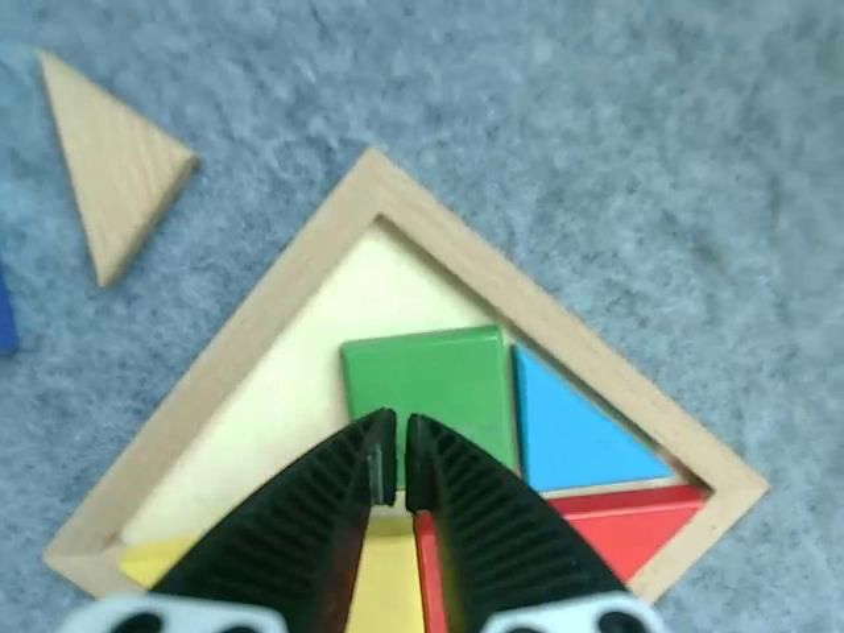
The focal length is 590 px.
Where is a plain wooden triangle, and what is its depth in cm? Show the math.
Position in the image: (127, 168)
Endpoints: (69, 169), (177, 140)
Size in the image = √((177 - 69)² + (169 - 140)²) = 112 px
Real size ≈ 2.2 cm
Distance from the camera = focal length · real size / size in the image = 590 · 2.2 / 112 = 11.6 cm
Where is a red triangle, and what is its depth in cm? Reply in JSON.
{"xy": [625, 526], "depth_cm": 14.0}
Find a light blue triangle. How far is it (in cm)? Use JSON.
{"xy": [575, 447], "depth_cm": 13.5}
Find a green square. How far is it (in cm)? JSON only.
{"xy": [446, 376], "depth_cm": 13.1}
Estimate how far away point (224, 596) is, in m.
0.076
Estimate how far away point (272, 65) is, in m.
0.125
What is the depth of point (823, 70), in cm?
13.2
